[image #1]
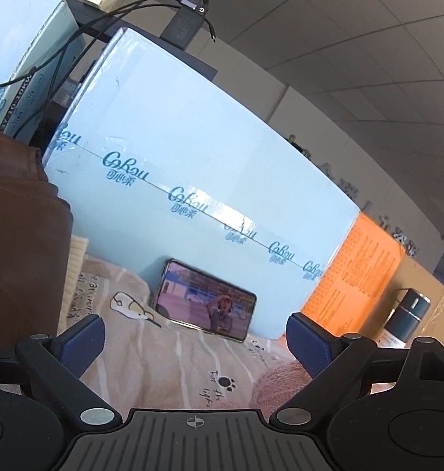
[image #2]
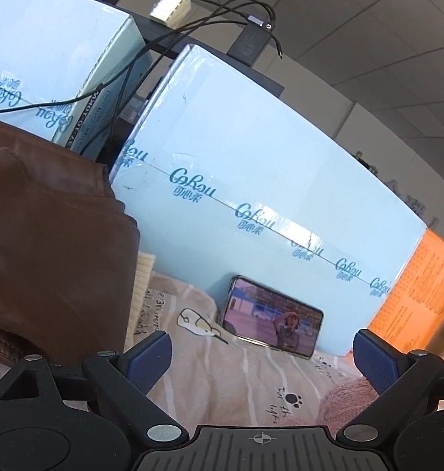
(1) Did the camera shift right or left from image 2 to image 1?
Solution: right
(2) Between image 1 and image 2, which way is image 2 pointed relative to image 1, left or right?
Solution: left
